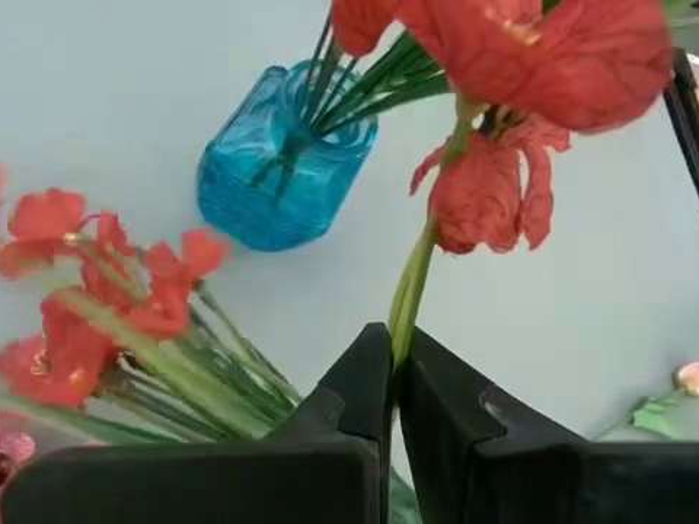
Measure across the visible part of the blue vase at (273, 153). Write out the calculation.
True size ≈ 6.6 cm
Endpoints: (229, 119), (340, 204)
Size in pixels = sqrt((340 - 229)^2 + (204 - 119)^2) = 140 px
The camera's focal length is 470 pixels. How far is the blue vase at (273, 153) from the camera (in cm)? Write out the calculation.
Depth = focal length * true size / size in pixels = 470 * 6.6 / 140 = 22.2 cm
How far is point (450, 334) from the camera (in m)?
0.36
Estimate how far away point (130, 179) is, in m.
0.28
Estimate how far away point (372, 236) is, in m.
0.35
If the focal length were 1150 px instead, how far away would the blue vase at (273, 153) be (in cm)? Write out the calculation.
Depth = focal length * true size / size in pixels = 1150 * 6.6 / 140 = 54.2 cm
